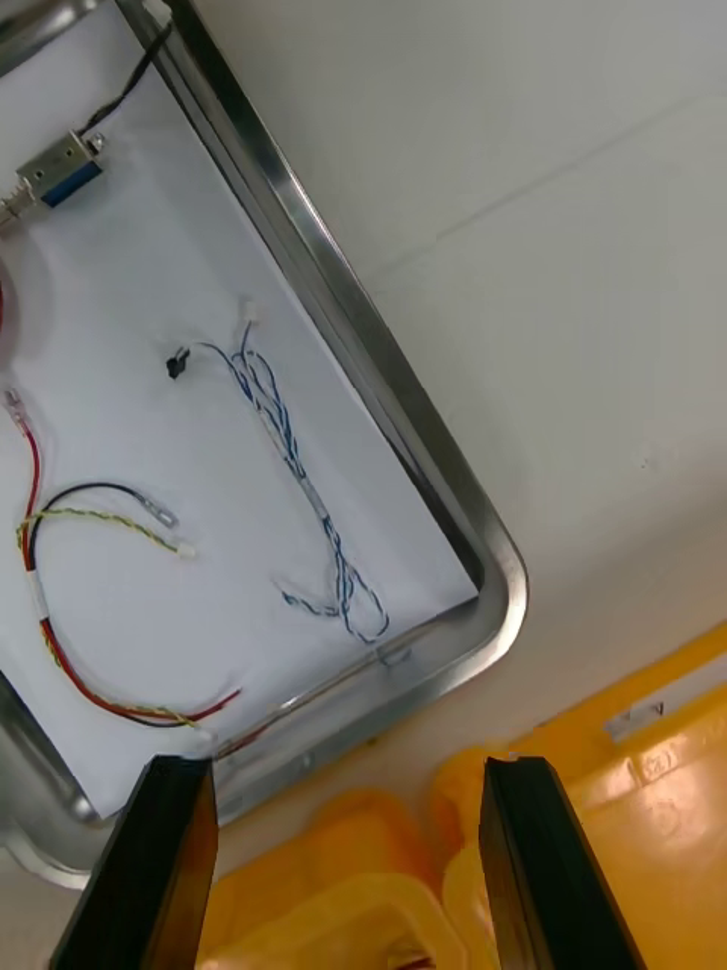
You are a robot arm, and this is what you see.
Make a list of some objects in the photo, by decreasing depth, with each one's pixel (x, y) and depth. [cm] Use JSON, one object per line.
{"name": "yellow plastic bin", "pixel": [365, 922], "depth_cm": 30.5}
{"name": "yellow plastic bin", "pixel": [652, 805], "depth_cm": 30.2}
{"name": "red black wire harness", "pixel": [147, 716], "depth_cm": 28.1}
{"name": "yellow plastic bin", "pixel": [361, 831], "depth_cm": 27.2}
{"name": "metal tray", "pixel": [47, 823], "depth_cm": 26.6}
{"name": "blue white twisted cable", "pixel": [253, 375], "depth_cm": 26.5}
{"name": "white paper sheet", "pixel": [155, 255], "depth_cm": 25.7}

